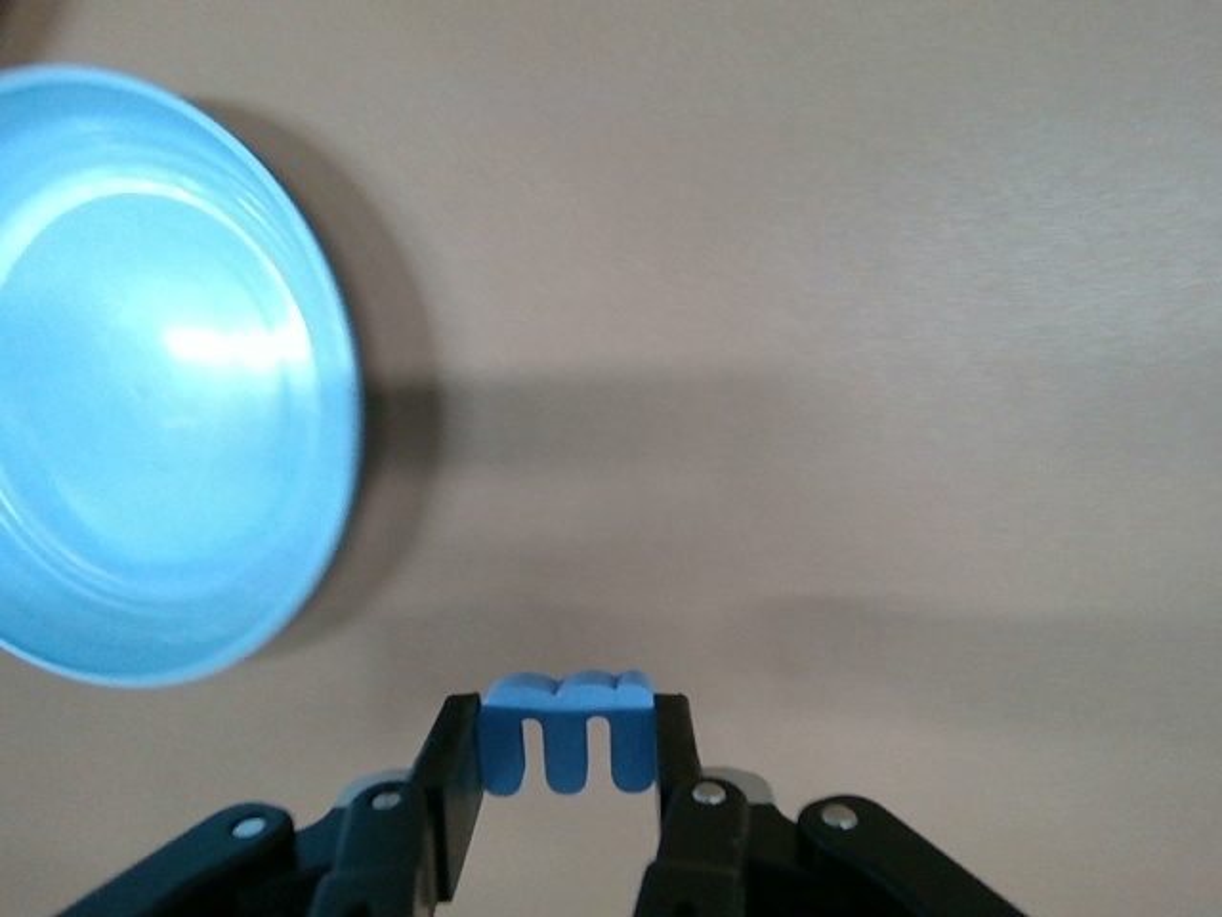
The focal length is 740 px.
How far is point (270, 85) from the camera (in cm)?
23.0
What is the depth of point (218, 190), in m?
0.227
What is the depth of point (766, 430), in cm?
21.6
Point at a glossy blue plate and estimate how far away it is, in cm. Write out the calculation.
Pixel: (180, 381)
Opposite edges: (180, 100), (180, 681)
Size in pixels = 681 - 100 = 581 px
Physical size: about 17.8 cm
Distance from the camera = focal length * physical size / size in pixels = 740 * 17.8 / 581 = 22.7 cm
